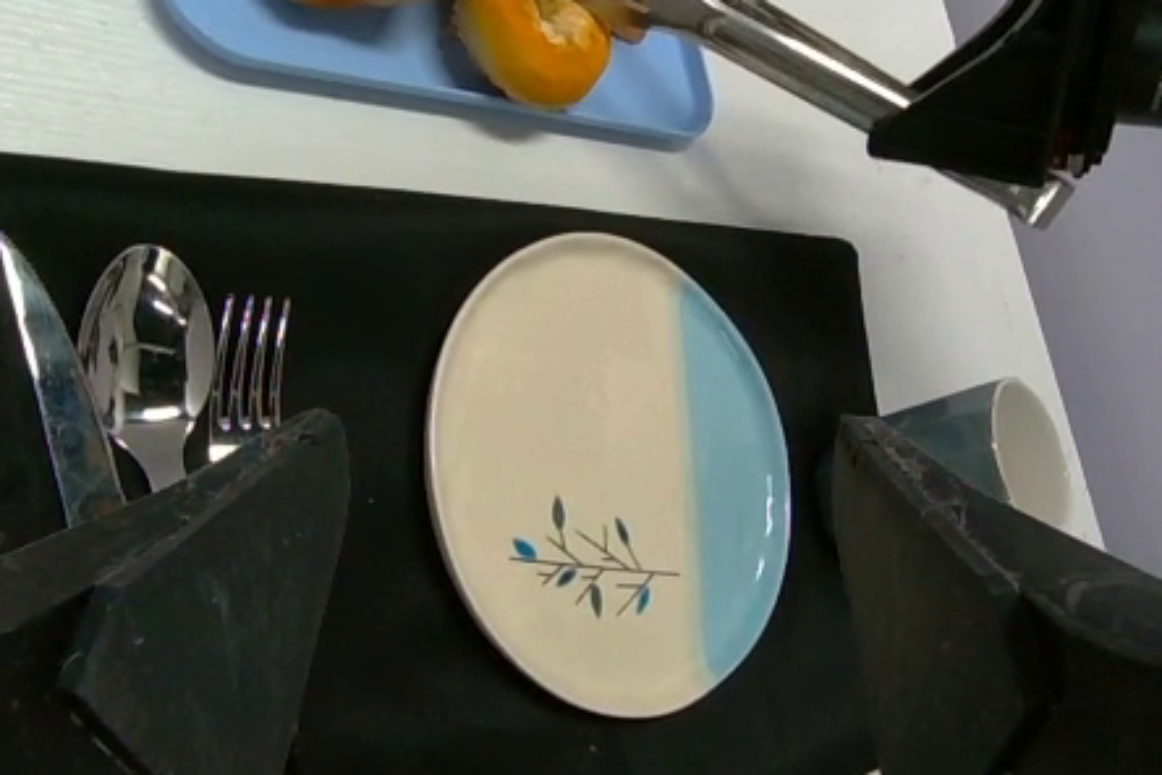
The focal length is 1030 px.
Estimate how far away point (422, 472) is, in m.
0.387
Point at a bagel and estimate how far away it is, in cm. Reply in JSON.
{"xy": [540, 48], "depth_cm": 44.8}
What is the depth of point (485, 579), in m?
0.390
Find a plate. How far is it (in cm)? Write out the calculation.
Pixel: (608, 493)
Edge pixels: (608, 236), (608, 713)
Size in pixels = 713 - 236 = 477 px
Physical size ≈ 20.7 cm
Depth = focal length · physical size / size in pixels = 1030 · 20.7 / 477 = 44.7 cm
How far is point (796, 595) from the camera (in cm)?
51.6
